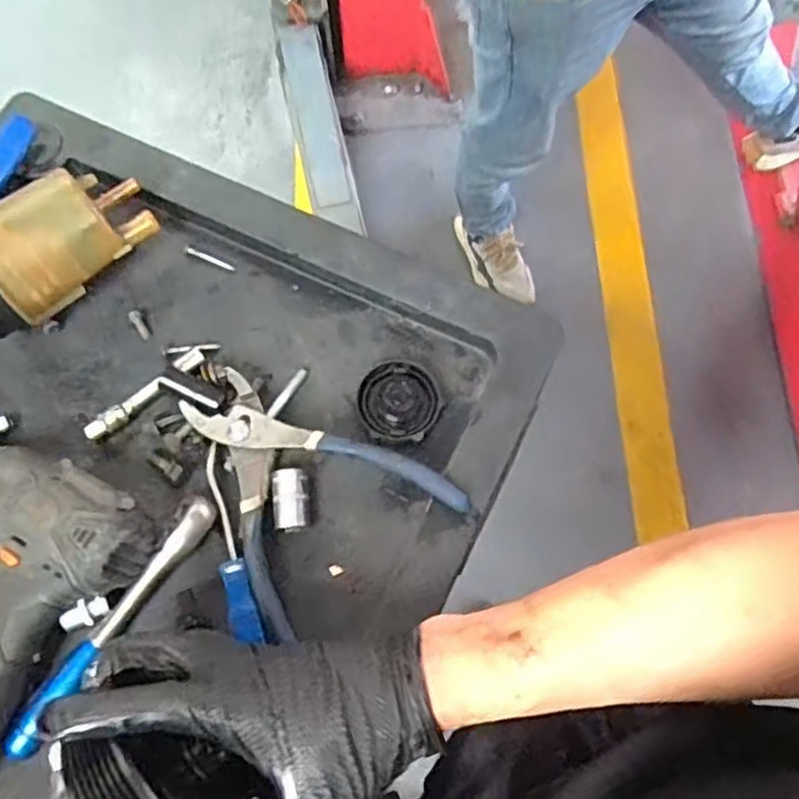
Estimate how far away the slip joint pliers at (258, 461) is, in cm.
48.0
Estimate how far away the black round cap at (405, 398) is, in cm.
50.9
